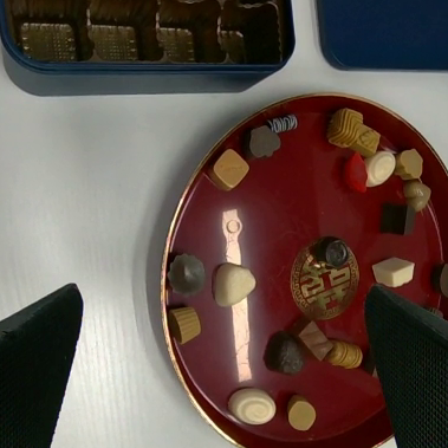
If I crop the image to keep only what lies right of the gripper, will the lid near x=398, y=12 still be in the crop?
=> Yes.
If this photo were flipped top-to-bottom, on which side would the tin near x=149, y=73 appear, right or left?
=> Left.
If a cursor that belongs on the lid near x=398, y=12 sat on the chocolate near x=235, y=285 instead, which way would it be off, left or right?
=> Left.
